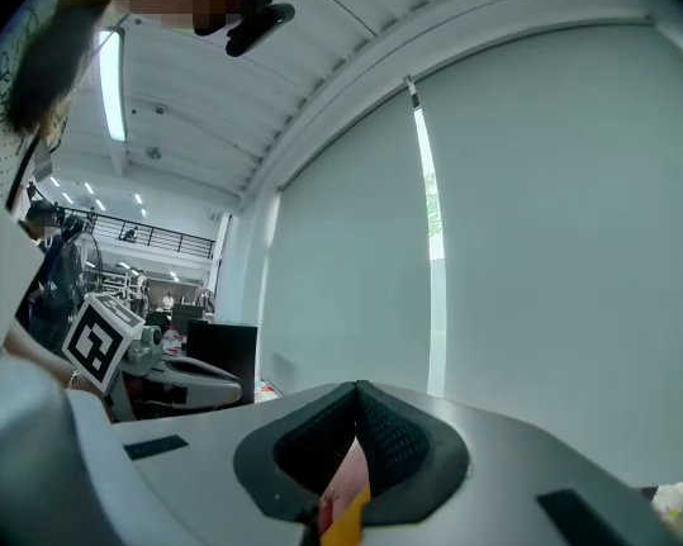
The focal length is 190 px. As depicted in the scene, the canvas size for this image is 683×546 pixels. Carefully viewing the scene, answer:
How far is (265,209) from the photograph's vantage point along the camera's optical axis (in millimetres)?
2197

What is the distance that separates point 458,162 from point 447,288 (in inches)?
20.75

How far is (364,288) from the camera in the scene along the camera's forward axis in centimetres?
91.5

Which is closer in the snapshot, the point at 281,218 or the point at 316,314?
the point at 316,314

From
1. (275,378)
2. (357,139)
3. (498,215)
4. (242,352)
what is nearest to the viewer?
(498,215)

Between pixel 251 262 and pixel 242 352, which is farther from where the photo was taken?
pixel 251 262

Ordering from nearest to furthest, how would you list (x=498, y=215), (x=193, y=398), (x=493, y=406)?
(x=193, y=398), (x=493, y=406), (x=498, y=215)

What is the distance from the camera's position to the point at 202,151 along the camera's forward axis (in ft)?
6.500

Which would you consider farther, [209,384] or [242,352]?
[242,352]

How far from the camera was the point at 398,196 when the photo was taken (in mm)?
860

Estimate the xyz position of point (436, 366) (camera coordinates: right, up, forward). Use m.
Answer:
(0.332, -0.329, 0.577)

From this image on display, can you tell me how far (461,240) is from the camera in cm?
60.2

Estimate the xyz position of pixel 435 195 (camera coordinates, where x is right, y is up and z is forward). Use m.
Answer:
(0.383, 0.326, 0.713)

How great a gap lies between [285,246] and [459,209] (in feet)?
4.909

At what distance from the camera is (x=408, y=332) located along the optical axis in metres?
0.688

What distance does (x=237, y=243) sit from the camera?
267.4 centimetres

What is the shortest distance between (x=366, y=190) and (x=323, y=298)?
68.2 cm

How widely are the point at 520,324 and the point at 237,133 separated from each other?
2.804 metres

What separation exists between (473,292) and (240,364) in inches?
49.86

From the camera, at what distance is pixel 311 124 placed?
1493 mm

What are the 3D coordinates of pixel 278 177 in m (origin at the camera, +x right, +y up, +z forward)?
(-0.778, 1.160, 2.178)

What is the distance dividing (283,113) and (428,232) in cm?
194.3

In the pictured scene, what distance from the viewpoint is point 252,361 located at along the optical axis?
1085mm
